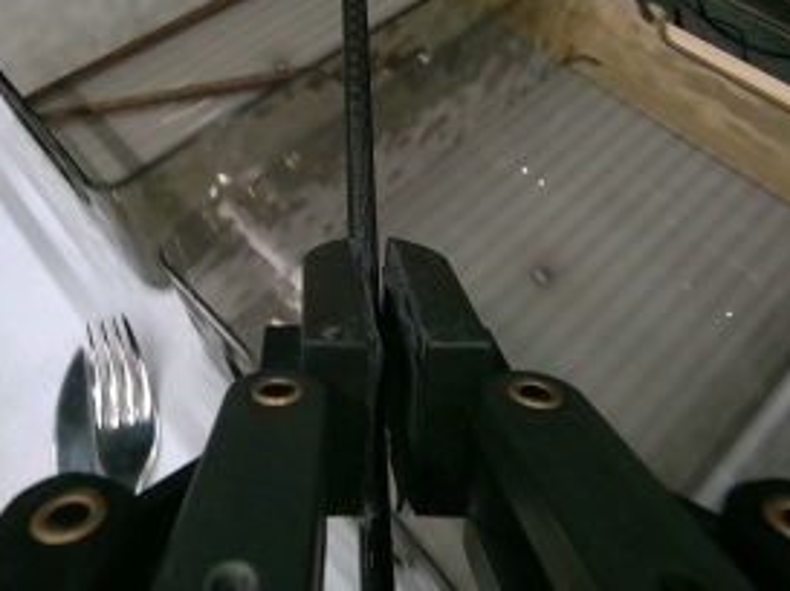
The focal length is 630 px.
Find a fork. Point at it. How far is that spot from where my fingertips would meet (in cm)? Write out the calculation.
Where the fingertips would meet: at (356, 280), depth ≈ 11.2 cm
Fork: at (117, 375), depth ≈ 25.4 cm
Ahead = object depth - fingertip depth = 25.4 - 11.2 = 14.2 cm
Right of the fingertips ≈ -8.5 cm
Down from the fingertips ≈ 4.7 cm
Distance = √(ahead² + right² + down²) = √(14.2² + (-8.5)² + 4.7²) = 17.2 cm
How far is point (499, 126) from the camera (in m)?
0.316
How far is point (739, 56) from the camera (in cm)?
27.7
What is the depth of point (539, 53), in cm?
30.7
